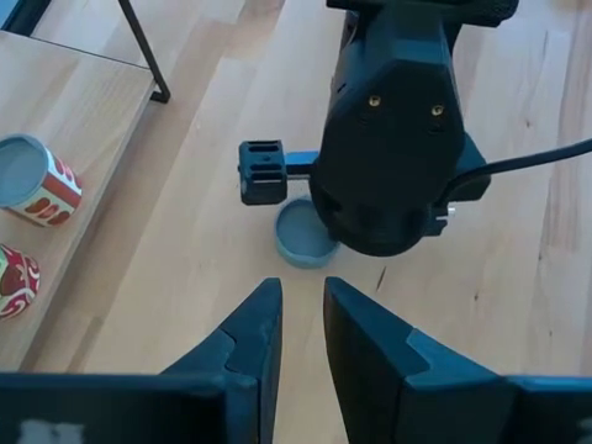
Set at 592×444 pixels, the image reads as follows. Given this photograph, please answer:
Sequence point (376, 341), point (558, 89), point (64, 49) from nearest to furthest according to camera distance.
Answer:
point (376, 341), point (64, 49), point (558, 89)

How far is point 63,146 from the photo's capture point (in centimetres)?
37.6

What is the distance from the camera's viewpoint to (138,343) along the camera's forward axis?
14.37 inches

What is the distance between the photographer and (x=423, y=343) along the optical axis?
0.230 feet

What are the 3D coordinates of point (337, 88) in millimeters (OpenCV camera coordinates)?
(19, -62, 188)

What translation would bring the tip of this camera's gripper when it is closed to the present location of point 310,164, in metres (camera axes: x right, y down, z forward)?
(0.009, -0.063, 0.190)

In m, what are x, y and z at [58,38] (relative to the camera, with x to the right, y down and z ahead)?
(-0.292, -0.226, 0.467)

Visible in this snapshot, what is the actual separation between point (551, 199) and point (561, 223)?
0.03 metres

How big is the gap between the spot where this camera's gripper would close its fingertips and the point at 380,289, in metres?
0.29

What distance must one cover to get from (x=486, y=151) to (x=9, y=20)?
566mm

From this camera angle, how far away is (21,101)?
390 millimetres

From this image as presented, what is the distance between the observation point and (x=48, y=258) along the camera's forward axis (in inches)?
13.55

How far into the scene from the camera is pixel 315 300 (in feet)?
1.26

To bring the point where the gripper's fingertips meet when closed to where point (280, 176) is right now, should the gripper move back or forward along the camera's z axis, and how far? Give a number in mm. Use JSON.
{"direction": "forward", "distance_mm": 180}

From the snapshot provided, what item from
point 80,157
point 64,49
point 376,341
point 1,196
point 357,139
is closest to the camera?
point 376,341

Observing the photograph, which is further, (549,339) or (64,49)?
(64,49)

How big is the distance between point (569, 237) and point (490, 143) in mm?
119

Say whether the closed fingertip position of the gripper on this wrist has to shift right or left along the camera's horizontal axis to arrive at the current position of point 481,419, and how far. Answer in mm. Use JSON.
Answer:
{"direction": "right", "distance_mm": 18}

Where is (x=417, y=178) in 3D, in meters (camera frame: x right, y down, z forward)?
(0.058, -0.021, 0.198)

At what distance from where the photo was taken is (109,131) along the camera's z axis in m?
0.38

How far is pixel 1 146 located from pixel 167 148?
0.511 feet

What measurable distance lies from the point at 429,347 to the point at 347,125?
12.7cm

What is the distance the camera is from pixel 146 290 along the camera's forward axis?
381 mm

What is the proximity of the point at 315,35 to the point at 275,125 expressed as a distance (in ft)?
0.43

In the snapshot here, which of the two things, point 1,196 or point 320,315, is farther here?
point 320,315

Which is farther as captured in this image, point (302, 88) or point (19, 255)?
point (302, 88)

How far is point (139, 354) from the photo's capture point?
36.2cm
